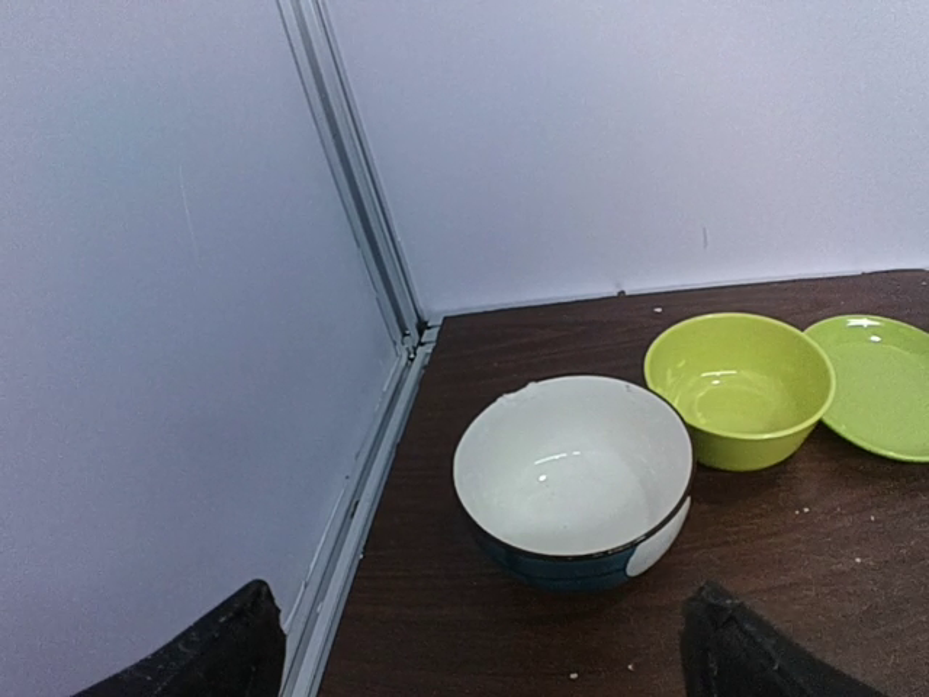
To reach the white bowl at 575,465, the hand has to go right.
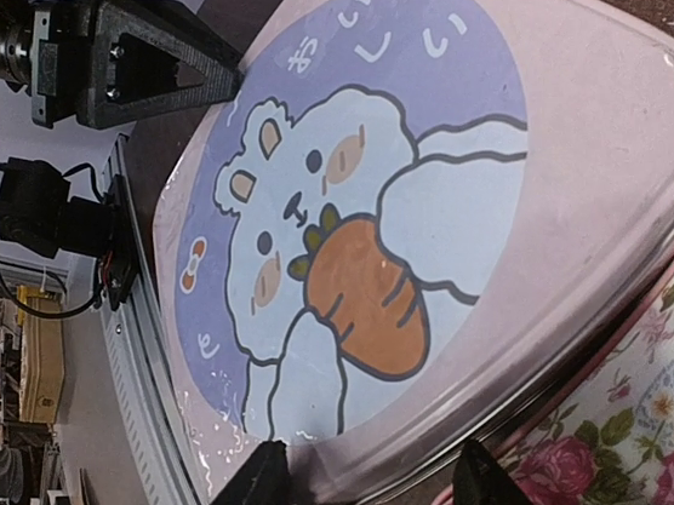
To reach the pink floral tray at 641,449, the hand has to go right.
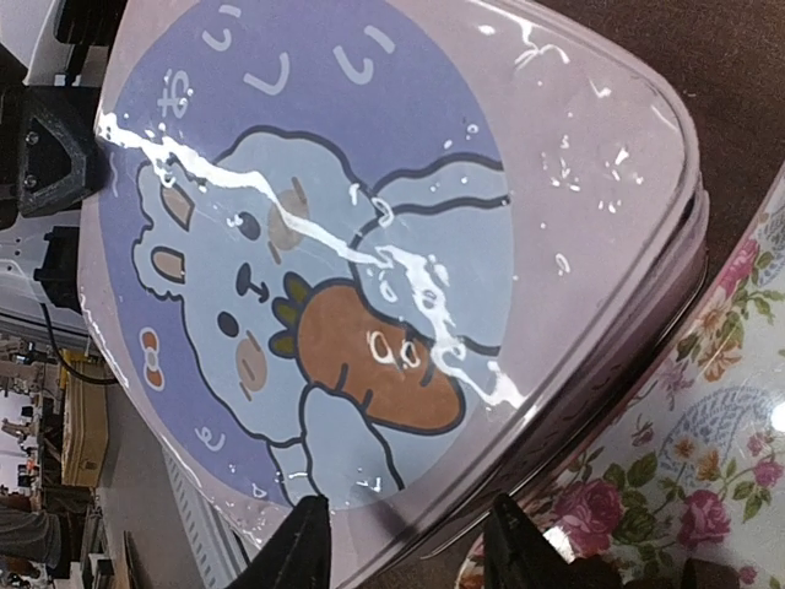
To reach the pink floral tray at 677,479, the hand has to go right.
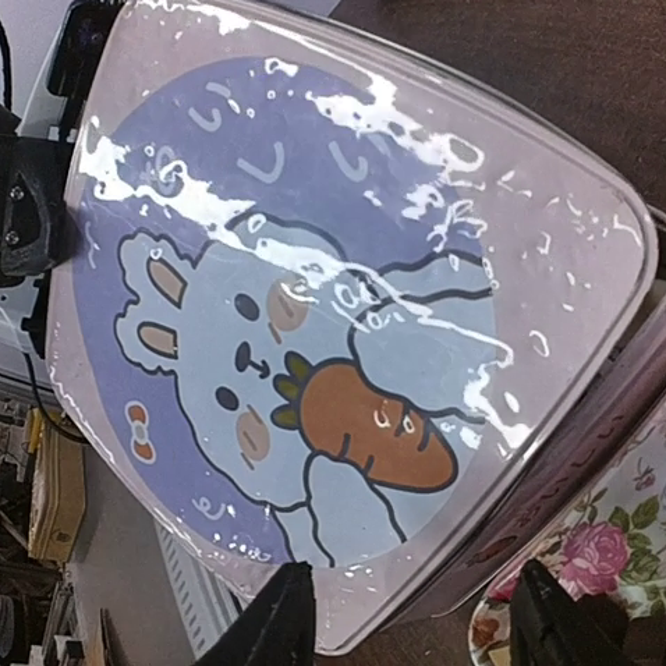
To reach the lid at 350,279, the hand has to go left.
